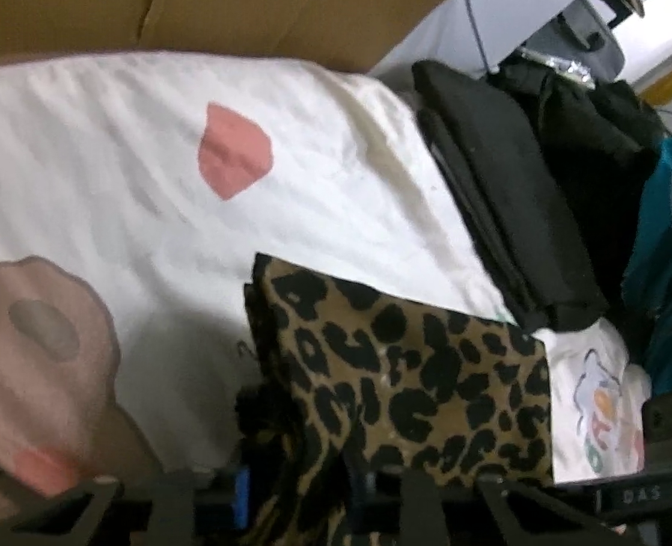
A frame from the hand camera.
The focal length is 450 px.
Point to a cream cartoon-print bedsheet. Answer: column 71, row 186
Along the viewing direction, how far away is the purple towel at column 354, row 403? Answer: The camera can't see the purple towel from here.
